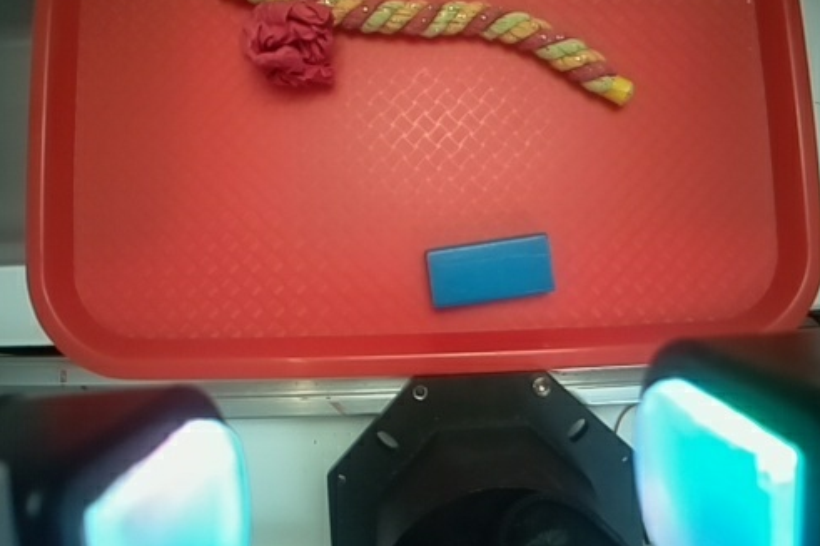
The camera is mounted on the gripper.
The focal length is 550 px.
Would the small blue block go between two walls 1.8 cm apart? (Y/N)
N

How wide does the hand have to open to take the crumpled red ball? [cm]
4.1 cm

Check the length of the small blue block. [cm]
6.2 cm

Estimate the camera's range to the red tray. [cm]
28.4 cm

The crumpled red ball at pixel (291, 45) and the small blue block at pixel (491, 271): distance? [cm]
14.5 cm

